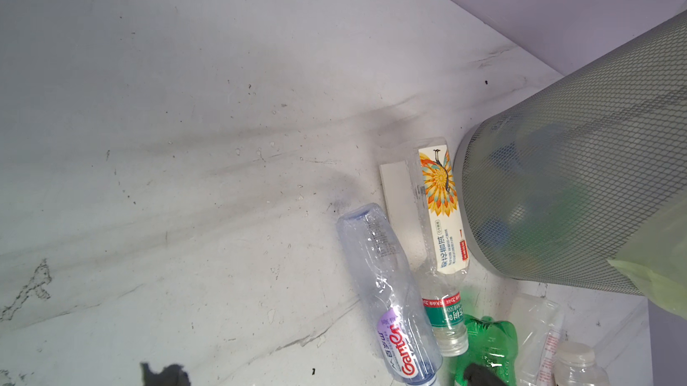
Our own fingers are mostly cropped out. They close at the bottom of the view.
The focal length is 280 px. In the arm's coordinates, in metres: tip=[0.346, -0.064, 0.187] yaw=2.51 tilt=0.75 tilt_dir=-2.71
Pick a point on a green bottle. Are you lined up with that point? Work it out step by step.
Green bottle: at (490, 336)
Going straight down, the gripper lands at: (252, 313)
Gap right in the picture ≈ 0.244 m
Gap up in the picture ≈ -0.031 m
Picture right, in the arm's axes = (cos(yaw), sin(yaw)) = (cos(2.51), sin(2.51)) = (-0.807, 0.590)
Picture up, in the arm's axes = (-sin(yaw), cos(yaw)) = (-0.590, -0.807)
Move = gap right × picture right + gap up × picture up = 0.244 × (-0.807, 0.590) + (-0.031) × (-0.590, -0.807) = (-0.179, 0.169) m
New position = tip + move = (0.346, -0.064) + (-0.179, 0.169) = (0.167, 0.105) m
Distance to move = √((-0.179)² + 0.169²) = 0.246 m
Lined up (within 0.02 m)? 0.246 ≥ 0.02, so no
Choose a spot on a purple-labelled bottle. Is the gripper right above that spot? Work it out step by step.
Purple-labelled bottle: at (388, 289)
Going straight down, the gripper lands at: (252, 313)
Gap right in the picture ≈ 0.111 m
Gap up in the picture ≈ 0.019 m
Picture right, in the arm's axes = (cos(yaw), sin(yaw)) = (cos(2.51), sin(2.51)) = (-0.807, 0.590)
Picture up, in the arm's axes = (-sin(yaw), cos(yaw)) = (-0.590, -0.807)
Move = gap right × picture right + gap up × picture up = 0.111 × (-0.807, 0.590) + 0.019 × (-0.590, -0.807) = (-0.101, 0.050) m
New position = tip + move = (0.346, -0.064) + (-0.101, 0.050) = (0.245, -0.014) m
Distance to move = √((-0.101)² + 0.050²) = 0.113 m
Lined up (within 0.02 m)? 0.113 ≥ 0.02, so no
